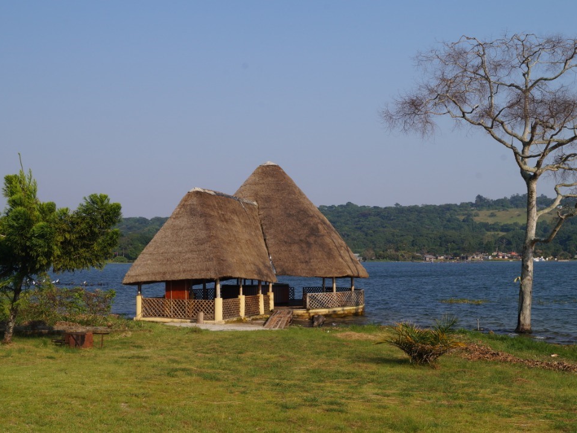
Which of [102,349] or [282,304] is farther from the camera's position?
[282,304]

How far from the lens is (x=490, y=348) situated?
20.6 m

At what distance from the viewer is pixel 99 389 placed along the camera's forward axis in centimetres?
1219

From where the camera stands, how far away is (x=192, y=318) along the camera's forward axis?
1124 inches

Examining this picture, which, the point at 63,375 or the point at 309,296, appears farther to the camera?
the point at 309,296

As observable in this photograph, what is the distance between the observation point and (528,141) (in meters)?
27.8

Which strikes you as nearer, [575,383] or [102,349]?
[575,383]

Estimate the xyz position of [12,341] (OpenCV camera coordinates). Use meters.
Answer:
(-8.42, 3.82, 19.28)

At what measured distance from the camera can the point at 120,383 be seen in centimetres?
1293

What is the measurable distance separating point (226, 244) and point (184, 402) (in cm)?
1878

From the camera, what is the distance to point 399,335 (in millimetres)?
16785

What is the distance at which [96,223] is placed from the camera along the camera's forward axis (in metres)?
19.1

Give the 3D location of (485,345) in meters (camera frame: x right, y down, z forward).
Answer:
(6.62, 4.32, 21.37)

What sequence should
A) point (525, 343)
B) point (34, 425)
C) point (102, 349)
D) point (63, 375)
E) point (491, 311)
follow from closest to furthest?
point (34, 425)
point (63, 375)
point (102, 349)
point (525, 343)
point (491, 311)

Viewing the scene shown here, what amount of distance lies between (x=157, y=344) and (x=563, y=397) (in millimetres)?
11918

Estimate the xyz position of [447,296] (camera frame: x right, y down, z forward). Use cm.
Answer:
(1636, 820, 6544)

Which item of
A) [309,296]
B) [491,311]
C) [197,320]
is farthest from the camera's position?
[491,311]

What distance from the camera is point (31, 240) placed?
17886mm

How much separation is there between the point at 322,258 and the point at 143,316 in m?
10.9

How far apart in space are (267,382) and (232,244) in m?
17.4

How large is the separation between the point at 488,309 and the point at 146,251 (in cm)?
2870

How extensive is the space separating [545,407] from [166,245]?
21.1 meters

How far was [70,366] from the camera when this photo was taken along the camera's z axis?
15.0 m
